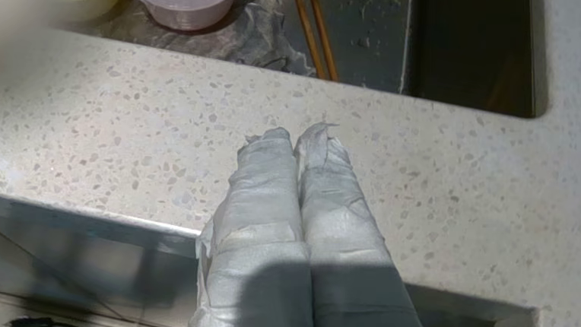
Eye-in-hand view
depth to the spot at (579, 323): 21.8 cm.
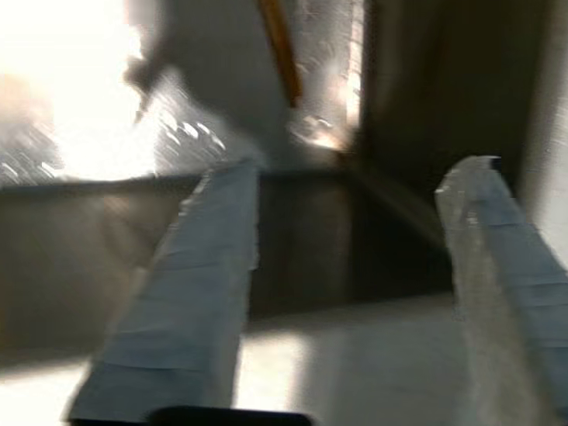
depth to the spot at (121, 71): 38.4 cm.
